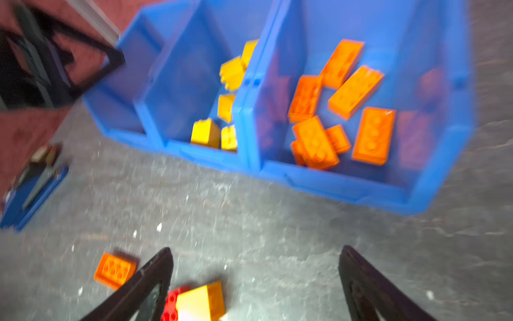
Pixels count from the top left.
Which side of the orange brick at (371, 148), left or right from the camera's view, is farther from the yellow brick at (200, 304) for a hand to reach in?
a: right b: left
a
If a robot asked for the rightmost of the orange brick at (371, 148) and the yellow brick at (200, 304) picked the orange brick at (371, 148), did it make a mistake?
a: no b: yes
a
